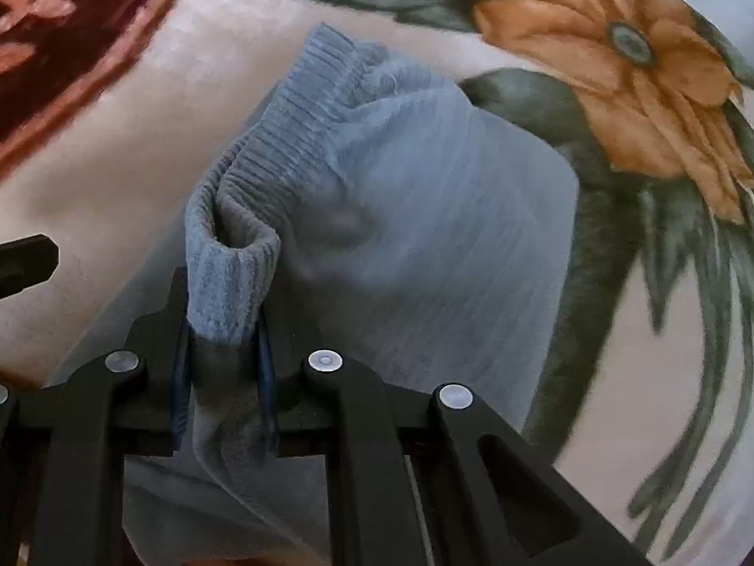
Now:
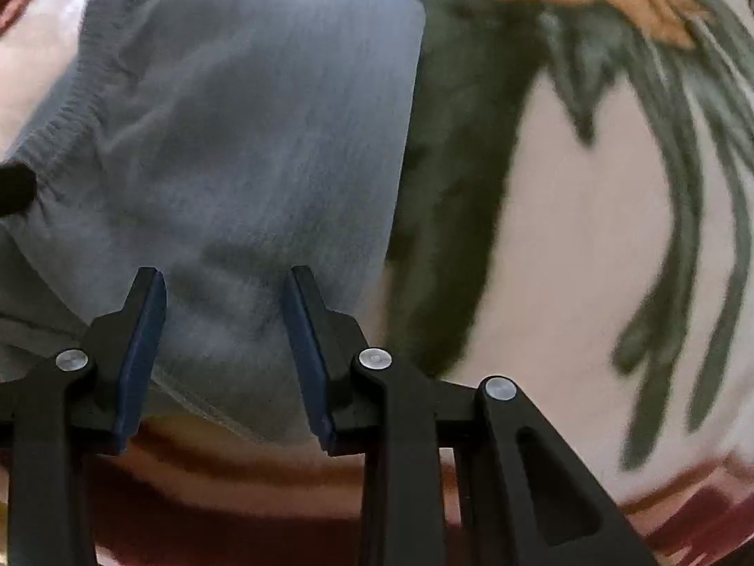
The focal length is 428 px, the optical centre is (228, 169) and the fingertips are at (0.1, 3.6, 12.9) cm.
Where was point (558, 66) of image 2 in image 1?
[649, 251]
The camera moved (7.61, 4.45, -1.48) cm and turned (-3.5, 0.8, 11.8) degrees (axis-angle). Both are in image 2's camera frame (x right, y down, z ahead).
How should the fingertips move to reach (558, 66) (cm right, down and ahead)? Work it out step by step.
In image 1: (649, 251)
Lens distortion: too large to triangulate
Depth ≈ 18.1 cm
Right of the camera ≈ 18.5 cm
Down from the camera ≈ -5.7 cm
From the fingertips = (right, down, depth) - fingertips = (18.5, -5.7, 18.1) - (0.1, 3.6, 12.9) = (18.4, -9.3, 5.2) cm
Would closing now pinch that exact spot? no
